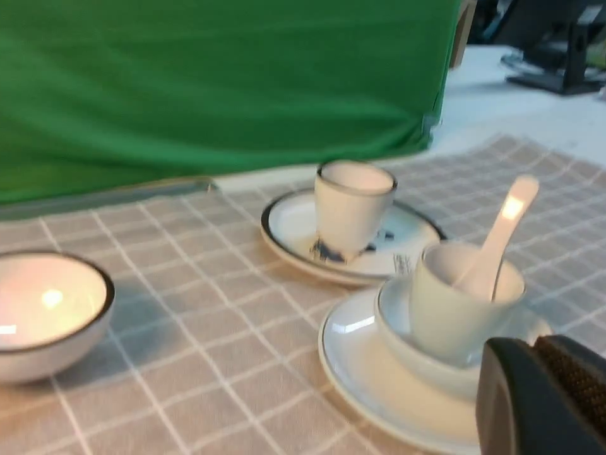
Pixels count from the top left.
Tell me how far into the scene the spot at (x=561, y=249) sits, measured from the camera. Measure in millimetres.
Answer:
About 647mm.
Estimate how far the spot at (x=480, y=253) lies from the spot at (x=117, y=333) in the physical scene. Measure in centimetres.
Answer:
Roughly 27cm.
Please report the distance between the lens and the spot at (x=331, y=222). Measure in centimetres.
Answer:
I'd say 54cm.
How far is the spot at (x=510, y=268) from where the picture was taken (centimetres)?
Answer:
Depth: 41cm.
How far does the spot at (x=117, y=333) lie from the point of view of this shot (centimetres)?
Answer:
Around 42cm.
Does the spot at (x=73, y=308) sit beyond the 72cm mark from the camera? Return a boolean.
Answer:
false
